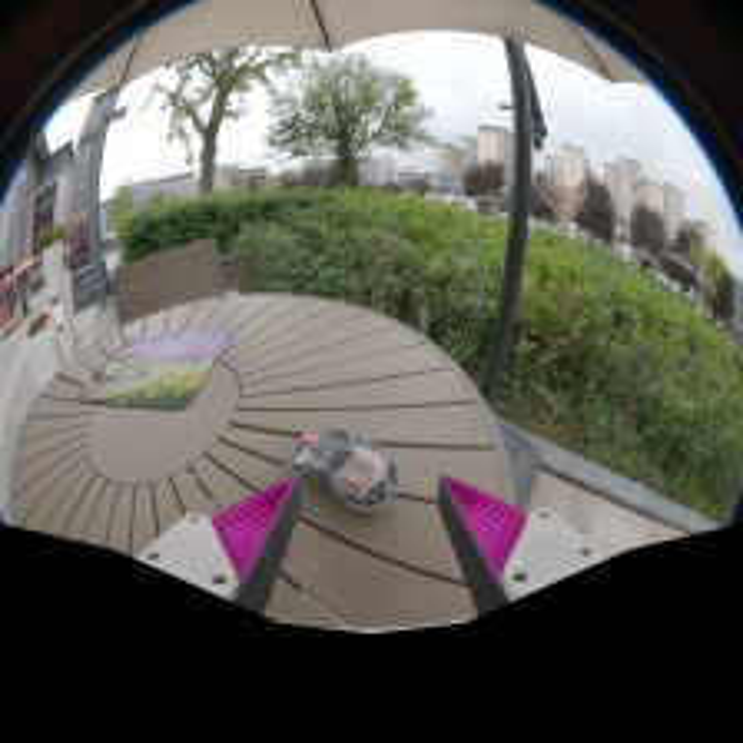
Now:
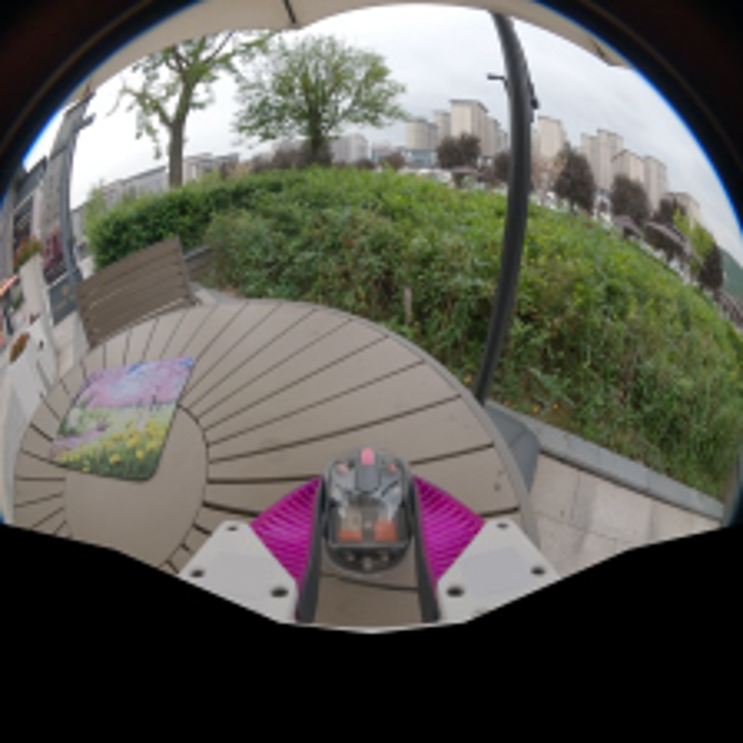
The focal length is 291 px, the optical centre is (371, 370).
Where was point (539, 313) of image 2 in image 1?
[546, 335]
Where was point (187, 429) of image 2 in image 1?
[223, 376]
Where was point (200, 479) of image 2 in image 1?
[231, 408]
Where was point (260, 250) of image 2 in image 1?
[286, 263]
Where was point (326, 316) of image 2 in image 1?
[347, 309]
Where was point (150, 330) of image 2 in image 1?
[190, 310]
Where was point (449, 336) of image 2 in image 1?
[460, 354]
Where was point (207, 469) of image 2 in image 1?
[237, 402]
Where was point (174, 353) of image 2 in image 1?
[213, 326]
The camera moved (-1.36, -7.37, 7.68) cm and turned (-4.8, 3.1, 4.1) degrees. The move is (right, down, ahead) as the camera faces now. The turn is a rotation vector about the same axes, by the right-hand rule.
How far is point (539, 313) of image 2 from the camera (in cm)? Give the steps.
Same point in image 1: (546, 335)
Lens distortion: too large to triangulate
Depth ≈ 127.9 cm
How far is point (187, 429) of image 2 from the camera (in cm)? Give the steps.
Same point in image 1: (223, 376)
Lens distortion: too large to triangulate
Depth ≈ 27.6 cm
